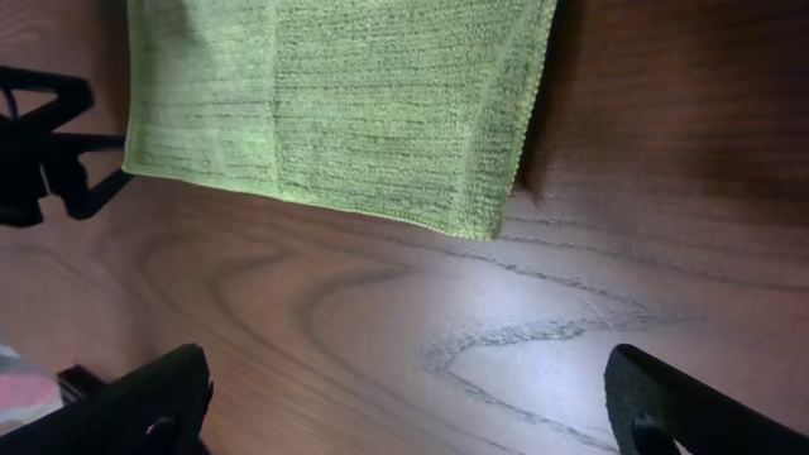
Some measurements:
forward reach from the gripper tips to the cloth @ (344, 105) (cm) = 14
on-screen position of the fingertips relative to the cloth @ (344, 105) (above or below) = below
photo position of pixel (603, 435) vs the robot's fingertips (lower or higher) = lower
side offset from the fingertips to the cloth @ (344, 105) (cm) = left: 3
